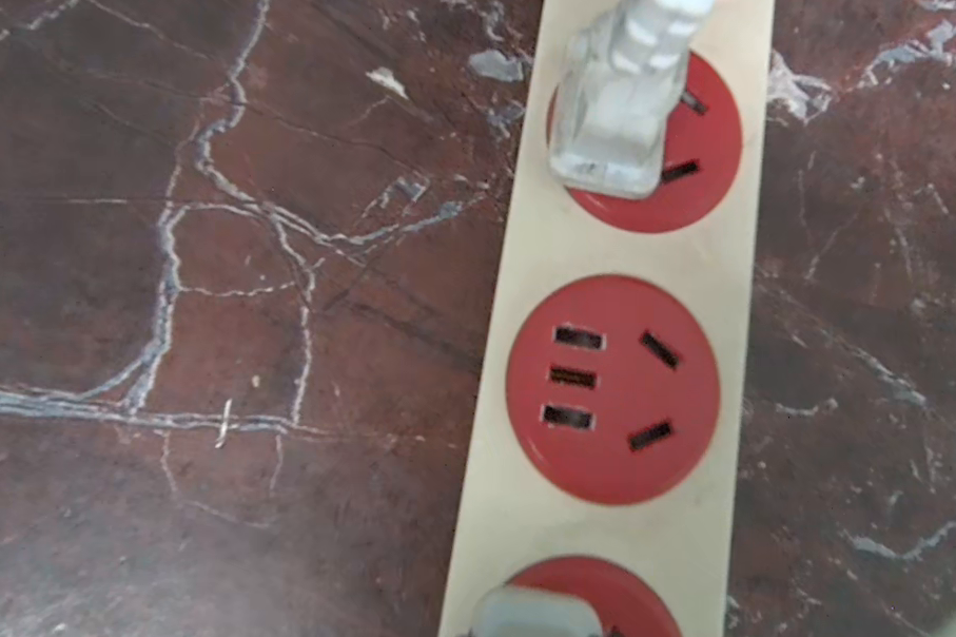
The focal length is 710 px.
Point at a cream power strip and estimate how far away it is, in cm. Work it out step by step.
Location: (598, 488)
Endpoints: (510, 206), (755, 228)
Size in pixels = √((755 - 510)² + (228 - 206)²) = 246 px
Physical size ≈ 4.6 cm
Distance from the camera = focal length · physical size / size in pixels = 710 · 4.6 / 246 = 13.3 cm
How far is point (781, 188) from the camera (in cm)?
17.8
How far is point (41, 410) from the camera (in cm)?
14.5
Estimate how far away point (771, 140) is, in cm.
17.9
